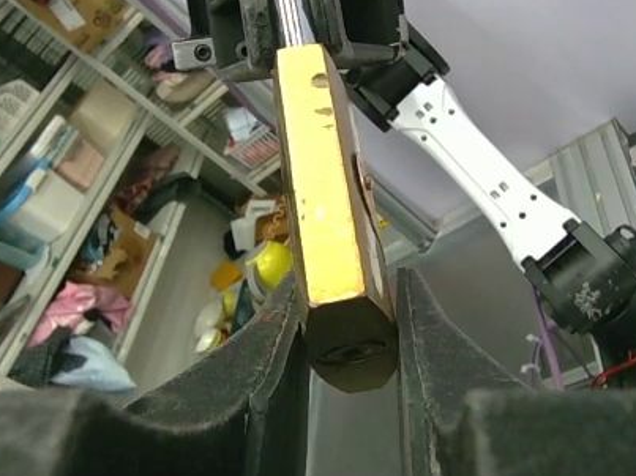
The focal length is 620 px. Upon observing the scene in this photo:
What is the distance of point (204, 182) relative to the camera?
2.862 meters

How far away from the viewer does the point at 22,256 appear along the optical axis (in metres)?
2.165

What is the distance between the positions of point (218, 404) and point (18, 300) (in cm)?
222.6

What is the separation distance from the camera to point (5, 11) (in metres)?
2.367

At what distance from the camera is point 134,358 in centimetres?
242.0

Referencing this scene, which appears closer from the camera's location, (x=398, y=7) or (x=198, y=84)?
(x=398, y=7)

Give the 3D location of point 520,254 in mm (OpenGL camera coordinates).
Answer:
(166, -14, -497)

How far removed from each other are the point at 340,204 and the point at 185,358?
8.558 feet

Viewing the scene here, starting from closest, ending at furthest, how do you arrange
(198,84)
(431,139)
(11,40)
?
1. (431,139)
2. (198,84)
3. (11,40)

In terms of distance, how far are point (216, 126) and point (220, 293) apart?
2.380 ft

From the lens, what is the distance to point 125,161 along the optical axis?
2.449 m

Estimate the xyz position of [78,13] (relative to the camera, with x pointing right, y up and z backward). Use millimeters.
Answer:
(-807, 763, -2134)

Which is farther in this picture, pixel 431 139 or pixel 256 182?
pixel 256 182

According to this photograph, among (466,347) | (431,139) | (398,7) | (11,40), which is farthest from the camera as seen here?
(11,40)

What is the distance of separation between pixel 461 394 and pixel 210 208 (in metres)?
3.012

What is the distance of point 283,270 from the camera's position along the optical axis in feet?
2.722

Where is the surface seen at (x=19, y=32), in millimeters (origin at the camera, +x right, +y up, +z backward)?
(-1180, 822, -2534)

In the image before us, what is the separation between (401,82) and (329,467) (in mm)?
483

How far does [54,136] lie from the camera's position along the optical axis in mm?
2276

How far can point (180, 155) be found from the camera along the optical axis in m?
2.813

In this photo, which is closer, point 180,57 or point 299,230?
point 299,230

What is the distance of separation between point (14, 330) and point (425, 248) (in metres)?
1.468

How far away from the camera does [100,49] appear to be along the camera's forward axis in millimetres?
2275
